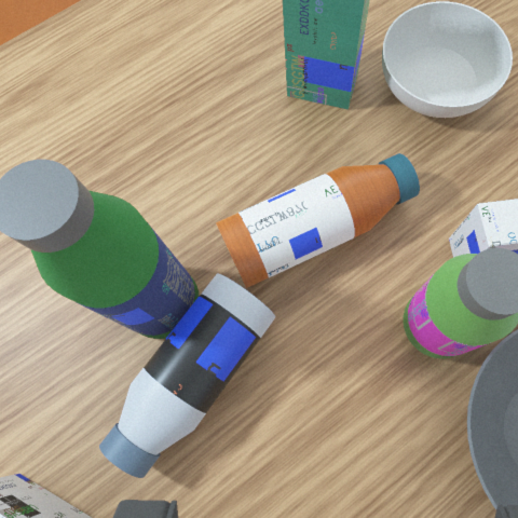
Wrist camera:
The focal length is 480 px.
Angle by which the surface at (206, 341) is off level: 7 deg
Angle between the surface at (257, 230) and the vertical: 88 deg
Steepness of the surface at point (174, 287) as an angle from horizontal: 90 deg
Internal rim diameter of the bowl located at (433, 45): 8.5 cm
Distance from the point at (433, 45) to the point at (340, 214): 17.4 cm
